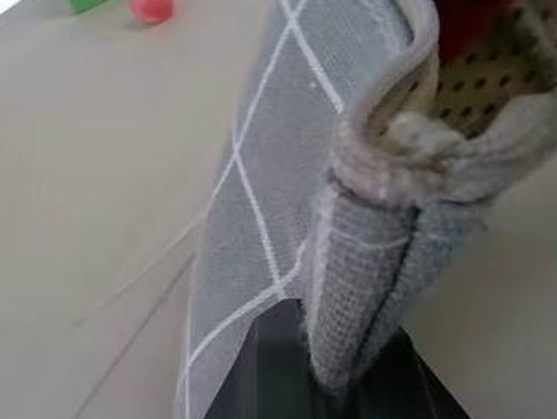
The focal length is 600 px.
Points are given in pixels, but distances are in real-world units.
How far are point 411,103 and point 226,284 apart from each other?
0.263 ft

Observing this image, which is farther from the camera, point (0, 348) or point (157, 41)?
point (157, 41)

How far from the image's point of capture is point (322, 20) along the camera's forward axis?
0.357ft

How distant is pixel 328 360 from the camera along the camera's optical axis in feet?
0.218

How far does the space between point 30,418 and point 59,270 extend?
0.072 metres

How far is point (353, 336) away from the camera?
0.213ft

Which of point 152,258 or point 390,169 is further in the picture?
point 152,258

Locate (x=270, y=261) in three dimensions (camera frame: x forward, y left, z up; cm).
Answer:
(12.0, 0.2, -1.1)

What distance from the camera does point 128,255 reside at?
0.238 metres

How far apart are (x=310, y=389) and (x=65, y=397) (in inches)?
5.97

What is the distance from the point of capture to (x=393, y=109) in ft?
0.226

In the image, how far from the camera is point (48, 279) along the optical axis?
0.786 feet

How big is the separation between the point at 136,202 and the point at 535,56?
0.200 m

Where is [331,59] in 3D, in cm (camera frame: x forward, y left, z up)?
(10.4, -0.9, 2.5)

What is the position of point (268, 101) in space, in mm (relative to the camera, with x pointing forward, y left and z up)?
(131, 2, 23)

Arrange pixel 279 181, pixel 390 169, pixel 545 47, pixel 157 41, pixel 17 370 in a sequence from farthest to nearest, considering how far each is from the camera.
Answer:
1. pixel 157 41
2. pixel 17 370
3. pixel 279 181
4. pixel 545 47
5. pixel 390 169

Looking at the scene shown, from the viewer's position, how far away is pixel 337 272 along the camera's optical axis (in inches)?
2.48

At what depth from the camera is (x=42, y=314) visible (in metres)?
0.224

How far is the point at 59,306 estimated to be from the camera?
0.225 meters

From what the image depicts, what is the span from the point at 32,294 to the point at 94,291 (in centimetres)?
3.0

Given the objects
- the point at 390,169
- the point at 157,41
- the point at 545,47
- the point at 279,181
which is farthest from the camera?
the point at 157,41

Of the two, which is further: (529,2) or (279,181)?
(279,181)

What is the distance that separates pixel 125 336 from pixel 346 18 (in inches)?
5.65
